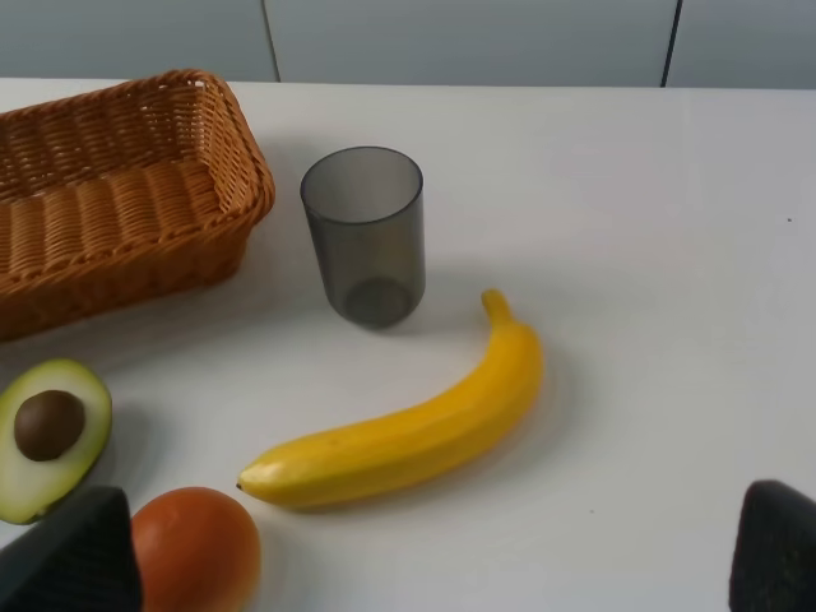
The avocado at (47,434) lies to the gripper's left.
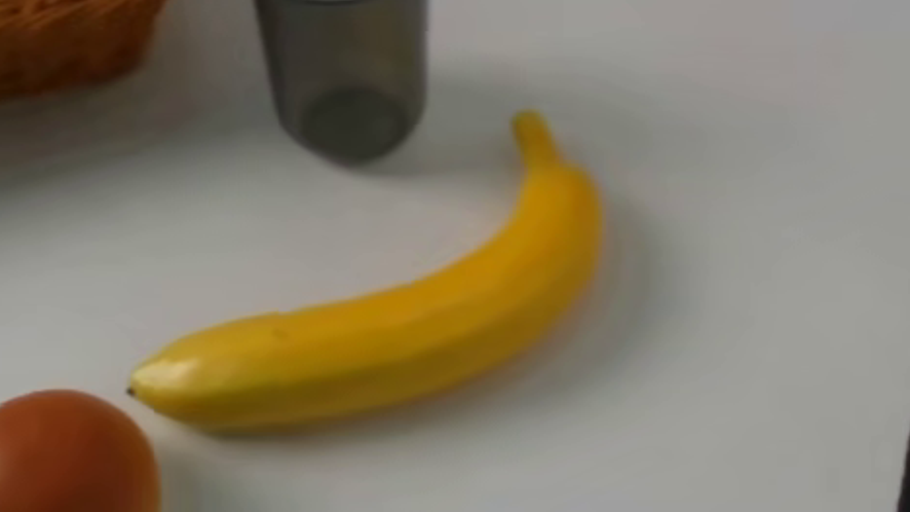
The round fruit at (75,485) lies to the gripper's left.
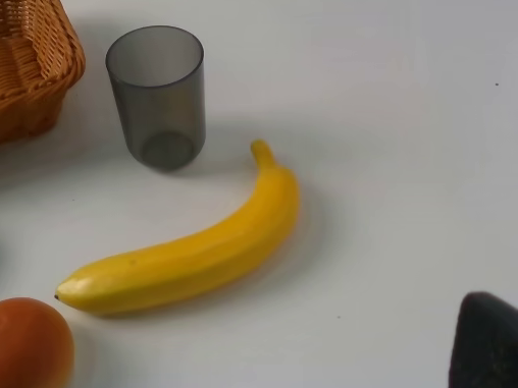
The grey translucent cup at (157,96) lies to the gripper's left.
